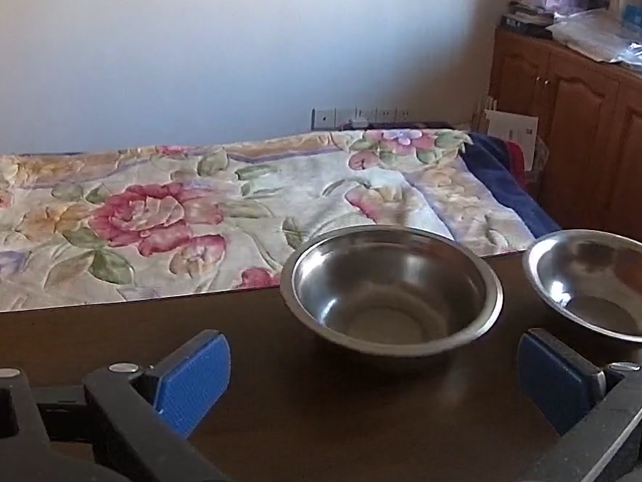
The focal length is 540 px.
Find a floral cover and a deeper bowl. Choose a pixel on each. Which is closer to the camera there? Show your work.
Floral cover: pixel (154, 218), depth ≈ 95.7 cm
Deeper bowl: pixel (392, 291), depth ≈ 36.5 cm
Comparison: 36.5 < 95.7
Answer: deeper bowl
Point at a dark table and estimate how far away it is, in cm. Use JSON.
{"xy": [9, 356], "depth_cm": 27.7}
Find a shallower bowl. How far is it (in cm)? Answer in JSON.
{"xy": [613, 285], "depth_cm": 38.1}
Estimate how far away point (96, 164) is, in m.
1.151
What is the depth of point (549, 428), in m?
0.276
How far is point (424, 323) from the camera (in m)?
0.352
